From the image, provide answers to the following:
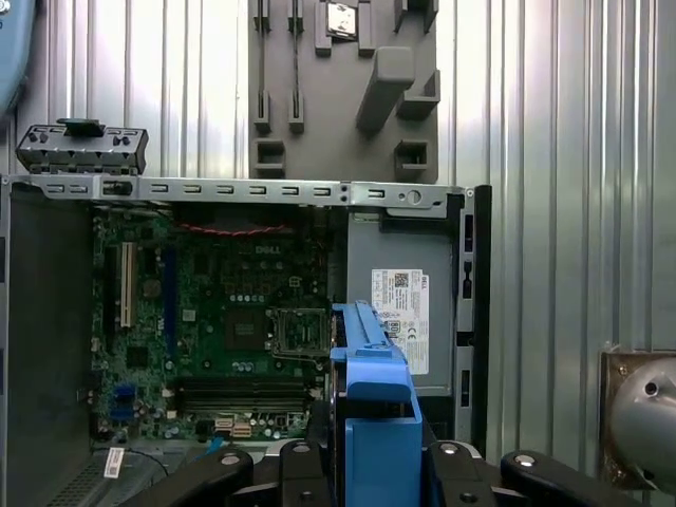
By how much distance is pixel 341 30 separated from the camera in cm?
44.5

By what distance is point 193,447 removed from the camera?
1.421ft

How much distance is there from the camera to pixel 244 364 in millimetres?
435

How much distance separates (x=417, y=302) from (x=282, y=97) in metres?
0.276

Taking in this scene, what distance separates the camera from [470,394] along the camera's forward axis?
0.980 ft

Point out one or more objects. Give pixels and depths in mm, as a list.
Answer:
- green circuit board [227,317]: 434 mm

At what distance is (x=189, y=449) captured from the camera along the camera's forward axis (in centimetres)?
43.3

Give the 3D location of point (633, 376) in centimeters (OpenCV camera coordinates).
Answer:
(33.2, 13.2, 46.5)

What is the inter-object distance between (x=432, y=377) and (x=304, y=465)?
0.735 feet

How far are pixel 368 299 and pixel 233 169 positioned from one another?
0.779 ft

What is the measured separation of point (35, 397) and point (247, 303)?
194mm

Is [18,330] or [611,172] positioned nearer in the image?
[18,330]

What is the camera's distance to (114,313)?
0.423 m

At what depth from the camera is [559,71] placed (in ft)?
1.567

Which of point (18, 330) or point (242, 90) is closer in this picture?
point (18, 330)

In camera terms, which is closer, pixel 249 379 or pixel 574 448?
pixel 249 379

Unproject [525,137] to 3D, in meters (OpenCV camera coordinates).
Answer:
(0.214, -0.139, 0.474)

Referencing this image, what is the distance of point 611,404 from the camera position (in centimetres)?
47.1
